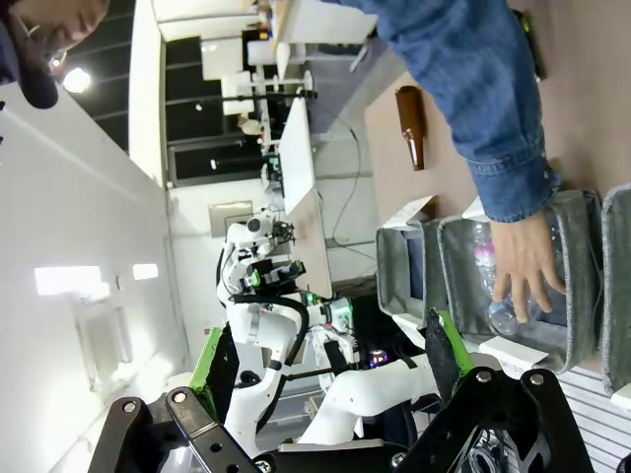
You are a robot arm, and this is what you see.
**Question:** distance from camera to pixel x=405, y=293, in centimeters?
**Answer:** 94.0 centimeters.

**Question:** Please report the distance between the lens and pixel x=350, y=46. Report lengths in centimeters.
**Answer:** 332.8 centimeters.

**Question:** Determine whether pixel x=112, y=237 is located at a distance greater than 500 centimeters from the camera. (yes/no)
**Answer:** No.

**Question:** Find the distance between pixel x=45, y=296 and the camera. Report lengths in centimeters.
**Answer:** 175.2 centimeters.

